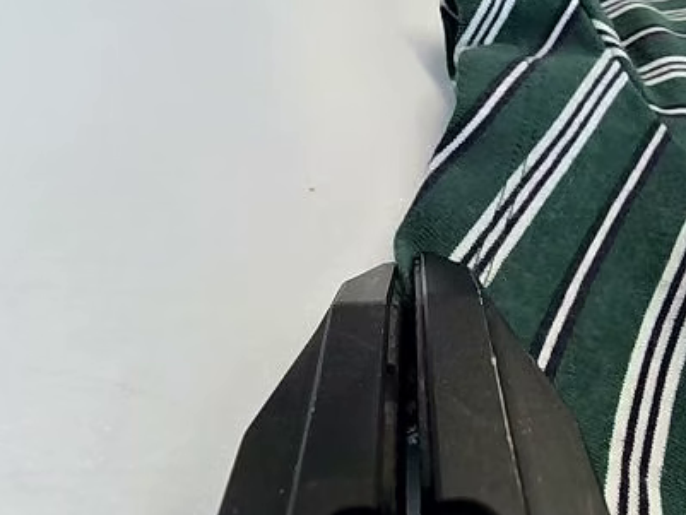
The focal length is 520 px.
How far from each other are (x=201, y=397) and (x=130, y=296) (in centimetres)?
2.5

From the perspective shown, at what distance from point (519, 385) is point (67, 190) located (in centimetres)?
10.1

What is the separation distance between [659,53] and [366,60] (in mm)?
96

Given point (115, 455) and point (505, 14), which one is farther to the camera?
point (505, 14)

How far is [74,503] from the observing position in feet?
0.28

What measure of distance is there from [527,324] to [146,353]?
0.07m

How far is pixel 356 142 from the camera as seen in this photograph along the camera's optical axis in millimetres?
136

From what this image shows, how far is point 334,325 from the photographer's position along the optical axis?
7.2 cm

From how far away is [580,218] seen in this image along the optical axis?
0.360 feet

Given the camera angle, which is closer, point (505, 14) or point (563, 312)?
point (563, 312)

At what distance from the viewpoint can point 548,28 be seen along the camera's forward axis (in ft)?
0.46

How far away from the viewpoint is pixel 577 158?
11.7 cm

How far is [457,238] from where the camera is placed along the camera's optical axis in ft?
0.34

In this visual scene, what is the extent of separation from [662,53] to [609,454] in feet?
0.45

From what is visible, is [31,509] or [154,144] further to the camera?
[154,144]

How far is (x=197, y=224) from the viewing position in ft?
0.38

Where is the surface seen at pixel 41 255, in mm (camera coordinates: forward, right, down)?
(106, -59, 0)

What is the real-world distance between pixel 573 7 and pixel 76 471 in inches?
6.27

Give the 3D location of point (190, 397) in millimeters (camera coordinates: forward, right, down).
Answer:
(96, -27, 25)

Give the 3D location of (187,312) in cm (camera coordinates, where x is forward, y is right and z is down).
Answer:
(10.4, -3.1, 1.1)

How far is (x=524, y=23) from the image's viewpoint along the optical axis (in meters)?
0.14
